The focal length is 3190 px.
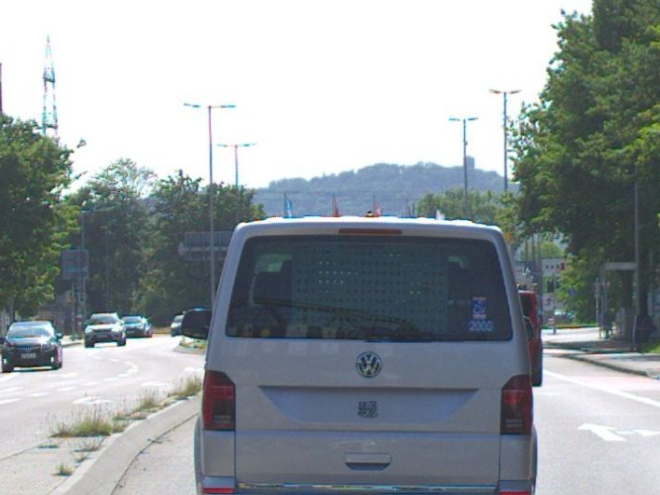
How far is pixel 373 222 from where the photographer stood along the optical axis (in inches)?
653

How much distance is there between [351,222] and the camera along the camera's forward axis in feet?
54.6

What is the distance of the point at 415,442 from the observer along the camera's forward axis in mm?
16218

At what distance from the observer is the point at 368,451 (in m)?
16.2

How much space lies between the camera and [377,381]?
16254 mm

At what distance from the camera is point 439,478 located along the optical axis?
16.2 metres

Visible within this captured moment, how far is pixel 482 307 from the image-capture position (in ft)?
53.6

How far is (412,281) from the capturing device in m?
16.3

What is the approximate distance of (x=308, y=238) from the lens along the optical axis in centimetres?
1648
